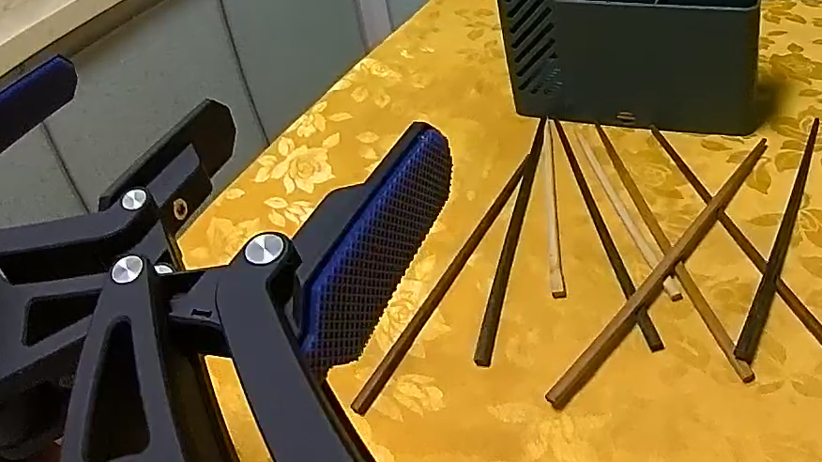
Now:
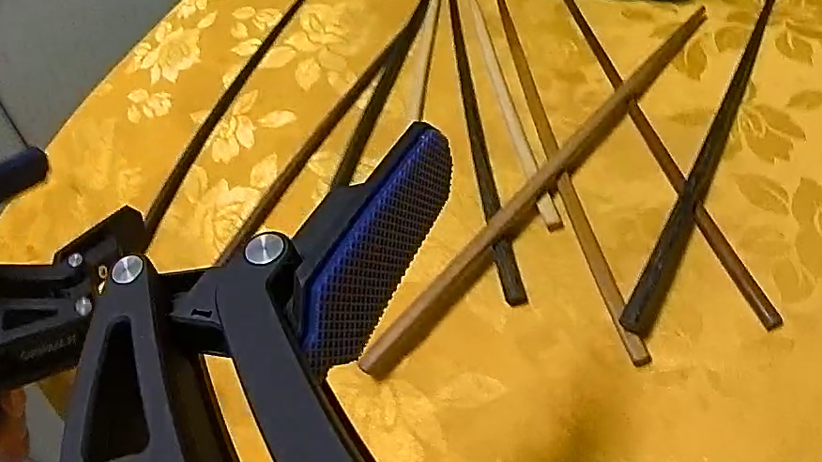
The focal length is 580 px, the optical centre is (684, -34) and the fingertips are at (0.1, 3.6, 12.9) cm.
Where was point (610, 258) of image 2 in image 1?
[719, 315]
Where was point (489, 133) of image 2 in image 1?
[615, 237]
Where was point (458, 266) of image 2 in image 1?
[612, 328]
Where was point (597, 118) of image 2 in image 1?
[697, 224]
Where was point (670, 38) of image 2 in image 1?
[742, 163]
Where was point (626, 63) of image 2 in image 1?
[712, 183]
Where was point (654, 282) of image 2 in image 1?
[753, 327]
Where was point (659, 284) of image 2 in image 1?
[756, 328]
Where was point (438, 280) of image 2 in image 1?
[599, 338]
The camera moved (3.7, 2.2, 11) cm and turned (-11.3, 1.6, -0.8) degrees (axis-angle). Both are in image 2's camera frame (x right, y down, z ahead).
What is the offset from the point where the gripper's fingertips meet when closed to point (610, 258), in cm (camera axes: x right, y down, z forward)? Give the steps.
In image 1: (719, 315)
Lens distortion: too large to triangulate
Depth by eye ≈ 20.6 cm
Right of the camera ≈ -2.9 cm
Down from the camera ≈ 11.5 cm
Offset = (right, down, depth) - fingertips = (-2.9, 11.5, 20.6) - (0.1, 3.6, 12.9) = (-3.0, 7.9, 7.7) cm
Between the fingers? no
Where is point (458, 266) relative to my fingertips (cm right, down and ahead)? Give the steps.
In image 1: (612, 328)
Lens distortion: too large to triangulate
Depth by eye ≈ 18.9 cm
Right of the camera ≈ -8.7 cm
Down from the camera ≈ 11.5 cm
Offset = (right, down, depth) - fingertips = (-8.7, 11.5, 18.9) - (0.1, 3.6, 12.9) = (-8.8, 7.9, 6.0) cm
Between the fingers? no
